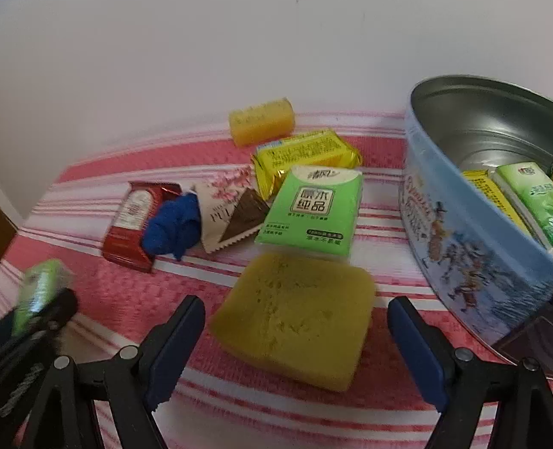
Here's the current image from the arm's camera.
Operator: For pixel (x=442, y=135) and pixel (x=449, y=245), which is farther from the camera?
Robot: pixel (x=442, y=135)
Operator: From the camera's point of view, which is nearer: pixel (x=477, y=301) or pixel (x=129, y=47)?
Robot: pixel (x=477, y=301)
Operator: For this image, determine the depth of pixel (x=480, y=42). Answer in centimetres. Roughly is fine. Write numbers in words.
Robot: seventeen centimetres
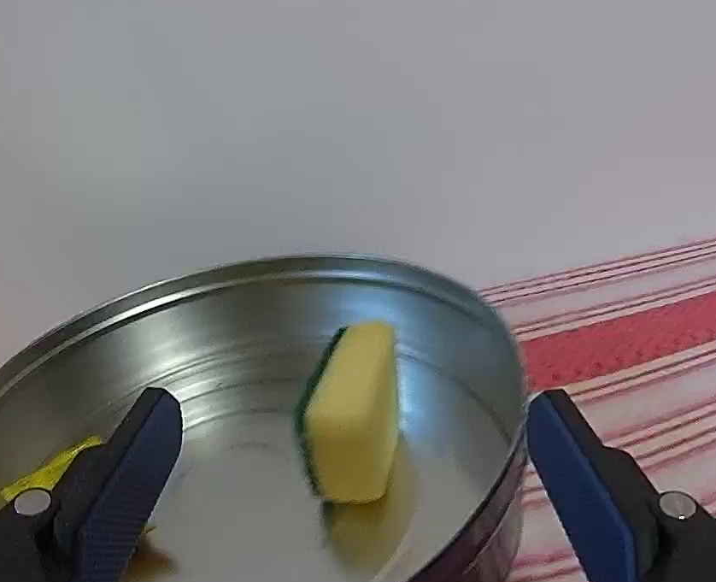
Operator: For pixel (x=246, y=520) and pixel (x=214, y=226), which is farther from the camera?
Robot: pixel (x=214, y=226)
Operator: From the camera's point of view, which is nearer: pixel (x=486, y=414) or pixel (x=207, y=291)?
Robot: pixel (x=486, y=414)
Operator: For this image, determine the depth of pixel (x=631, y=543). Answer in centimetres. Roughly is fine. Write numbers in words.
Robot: seven centimetres
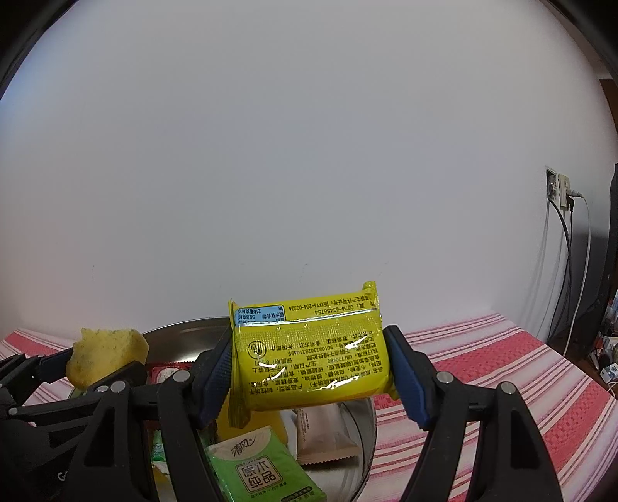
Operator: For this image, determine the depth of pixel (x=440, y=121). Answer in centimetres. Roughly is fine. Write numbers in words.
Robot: twenty-seven centimetres
